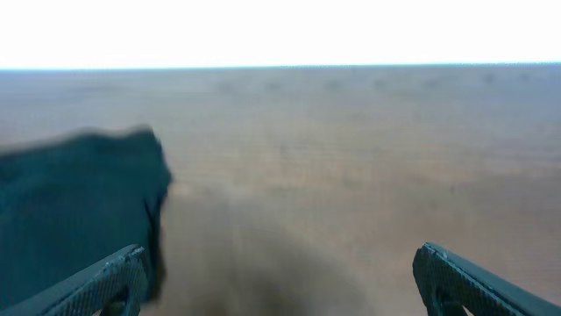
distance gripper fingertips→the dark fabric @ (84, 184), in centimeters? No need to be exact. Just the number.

25

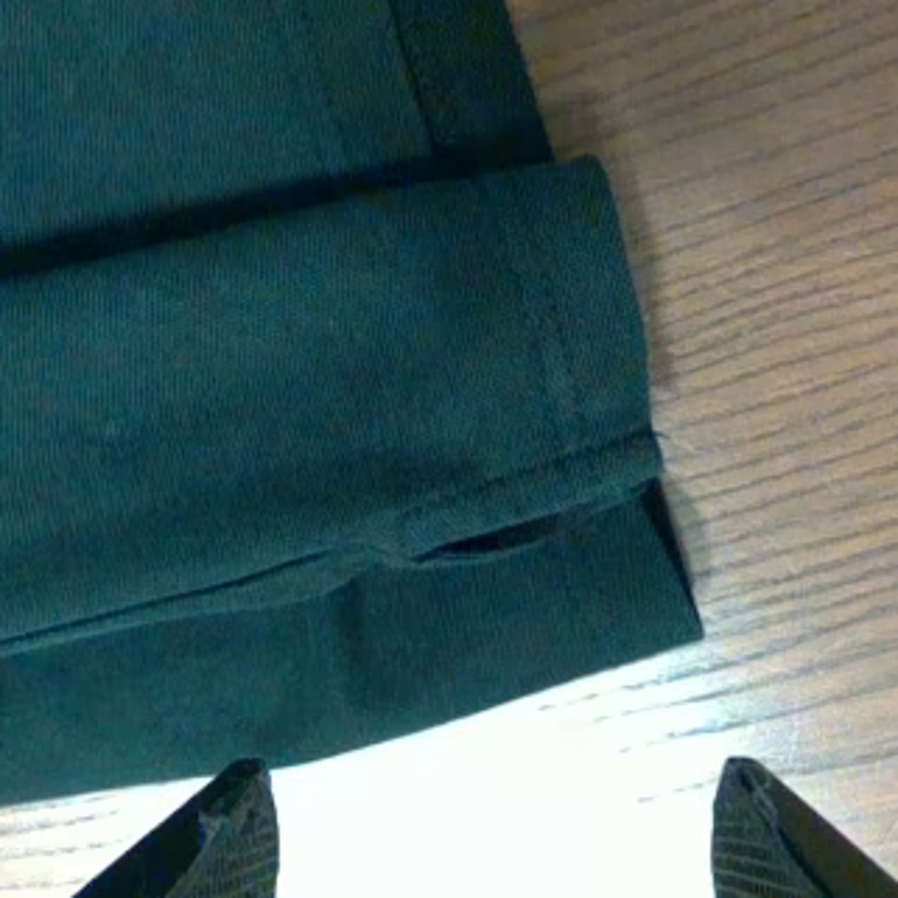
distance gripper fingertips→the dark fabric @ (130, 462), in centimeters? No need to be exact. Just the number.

11

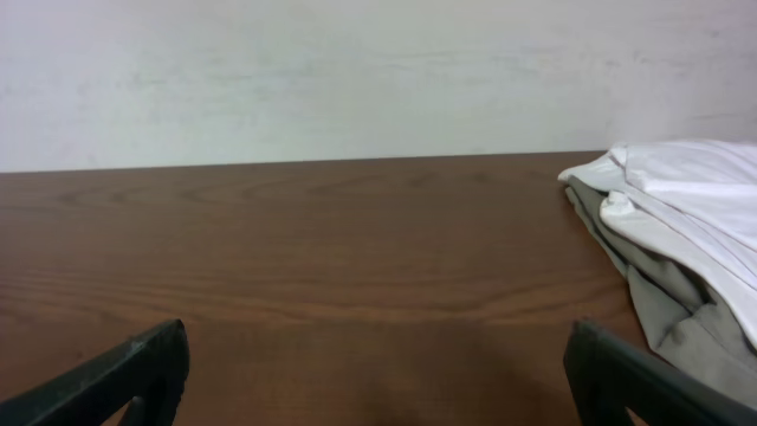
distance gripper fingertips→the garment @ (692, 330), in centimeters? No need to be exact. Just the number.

27

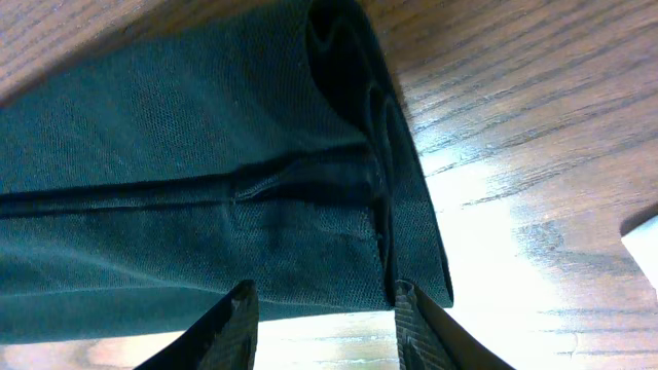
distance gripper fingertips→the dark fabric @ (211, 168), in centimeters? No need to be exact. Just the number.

6

